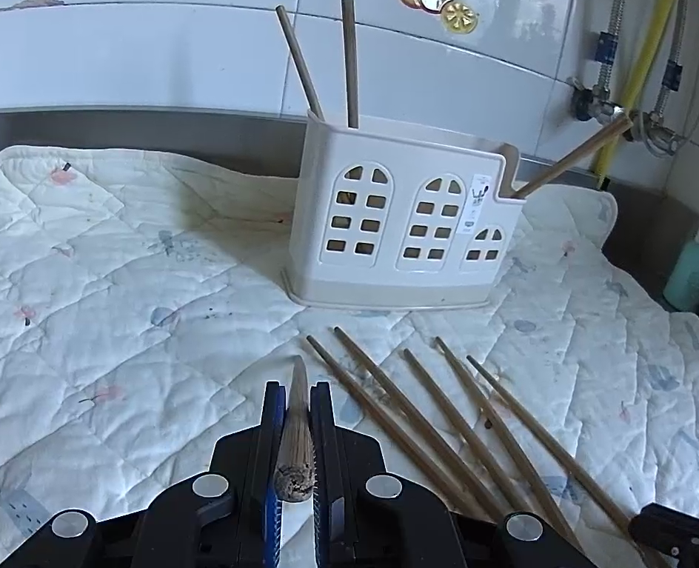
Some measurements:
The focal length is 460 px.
Is the teal bottle located at <693, 276> farther from the camera than the white house-shaped utensil holder located at <400, 224>, or is it the other way around? The teal bottle.
How much farther than the spot at pixel <52, 500> is the spot at pixel <610, 178> from the camera? 0.424 metres.
Estimate the camera's range to the quilted mat located at <89, 321>. 0.283 metres.
How far does the spot at pixel <674, 400> lie from the point of view of this shot? 0.340 metres.
Give me the depth of the spot at pixel <367, 189>. 0.321 metres.
